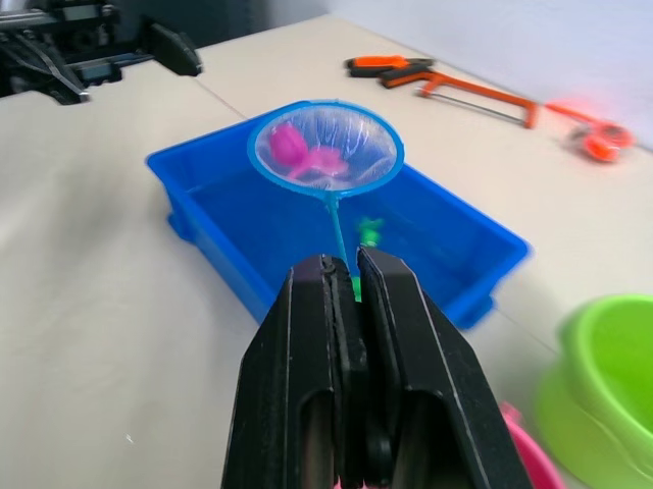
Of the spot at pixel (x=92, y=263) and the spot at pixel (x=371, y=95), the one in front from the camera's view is the spot at pixel (x=92, y=263).
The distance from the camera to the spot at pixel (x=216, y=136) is 16 inches.
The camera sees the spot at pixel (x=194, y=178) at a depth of 17 inches.
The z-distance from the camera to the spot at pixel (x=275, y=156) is 7 inches.
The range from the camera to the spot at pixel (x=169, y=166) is 16 inches.
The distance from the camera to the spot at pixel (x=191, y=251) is 15 inches.
